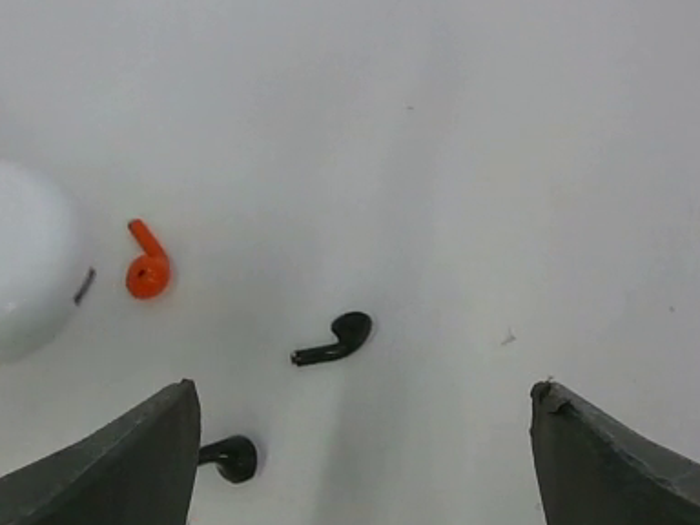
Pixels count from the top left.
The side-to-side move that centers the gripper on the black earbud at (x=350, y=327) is 0.6 centimeters to the left.
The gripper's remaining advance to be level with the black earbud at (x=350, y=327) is 7.9 centimeters.
